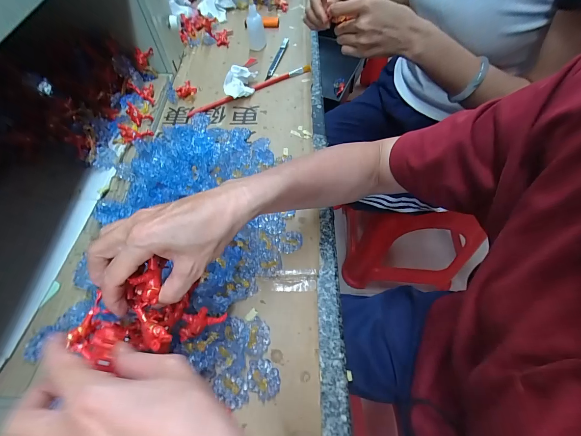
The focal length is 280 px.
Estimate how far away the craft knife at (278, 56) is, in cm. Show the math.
Opposite edges: (288, 38), (266, 80)
Real span parallel to the image plane ≈ 9.9 cm
Span in the image = √((288 - 266)² + (80 - 38)²) = 47 px
Distance from the camera = focal length × real span / span in the image = 280 × 9.9 / 47 = 59.0 cm
